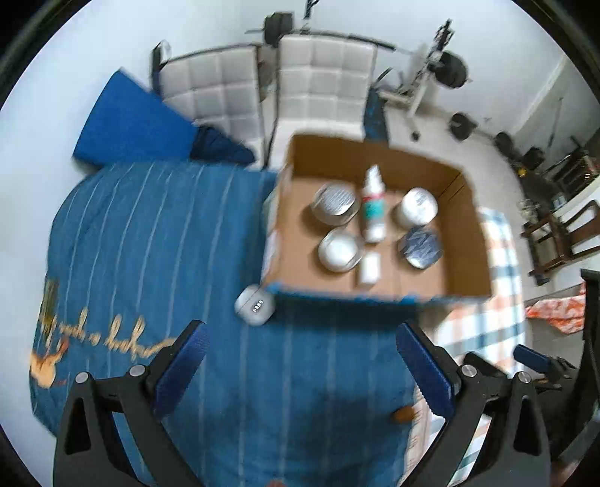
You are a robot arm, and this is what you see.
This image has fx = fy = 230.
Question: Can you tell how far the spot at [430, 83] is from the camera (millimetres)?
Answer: Roughly 1421 millimeters from the viewpoint.

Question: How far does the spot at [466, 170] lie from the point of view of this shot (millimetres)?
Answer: I'd estimate 1495 millimeters.

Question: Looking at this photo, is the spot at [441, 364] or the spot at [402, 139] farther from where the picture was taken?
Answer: The spot at [402, 139] sits farther back.

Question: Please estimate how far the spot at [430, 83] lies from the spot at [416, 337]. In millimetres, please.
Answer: Around 2344 millimeters.

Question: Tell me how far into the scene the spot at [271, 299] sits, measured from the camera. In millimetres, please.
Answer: That's 333 millimeters.

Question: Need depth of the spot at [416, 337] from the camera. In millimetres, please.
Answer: Somewhere near 91 millimeters.

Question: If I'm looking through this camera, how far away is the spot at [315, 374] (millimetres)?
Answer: Depth: 305 millimeters.

